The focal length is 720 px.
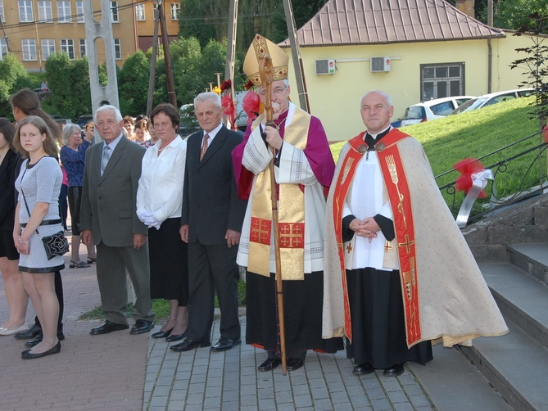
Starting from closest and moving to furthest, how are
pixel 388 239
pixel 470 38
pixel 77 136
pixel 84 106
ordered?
pixel 388 239, pixel 77 136, pixel 470 38, pixel 84 106

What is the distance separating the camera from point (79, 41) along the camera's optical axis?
65.2 meters

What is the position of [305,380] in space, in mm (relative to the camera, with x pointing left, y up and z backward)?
(-226, -1268, -5242)

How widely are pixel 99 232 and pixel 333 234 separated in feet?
7.68

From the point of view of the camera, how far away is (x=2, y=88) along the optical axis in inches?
1950

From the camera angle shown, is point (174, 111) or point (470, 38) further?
point (470, 38)

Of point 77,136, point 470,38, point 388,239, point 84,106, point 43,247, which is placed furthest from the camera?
point 84,106

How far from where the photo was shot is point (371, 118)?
16.6 feet

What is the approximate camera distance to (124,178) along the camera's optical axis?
21.0ft

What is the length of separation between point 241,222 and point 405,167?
1.42 m

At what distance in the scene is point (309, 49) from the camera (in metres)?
26.7

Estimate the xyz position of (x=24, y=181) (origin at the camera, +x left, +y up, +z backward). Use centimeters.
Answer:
(206, 20, -597)

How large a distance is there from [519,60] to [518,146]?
9.19ft

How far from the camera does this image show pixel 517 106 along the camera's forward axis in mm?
15085

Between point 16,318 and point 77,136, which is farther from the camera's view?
point 77,136

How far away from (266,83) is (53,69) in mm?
47544

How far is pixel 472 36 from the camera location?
2621cm

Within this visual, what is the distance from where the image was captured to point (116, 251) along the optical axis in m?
6.61

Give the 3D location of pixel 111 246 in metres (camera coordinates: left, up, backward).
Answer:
(1.46, -0.37, -6.51)

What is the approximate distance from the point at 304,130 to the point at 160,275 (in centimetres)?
195

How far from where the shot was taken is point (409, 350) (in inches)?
205

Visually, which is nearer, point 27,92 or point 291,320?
point 291,320

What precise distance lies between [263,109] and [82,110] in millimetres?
46220
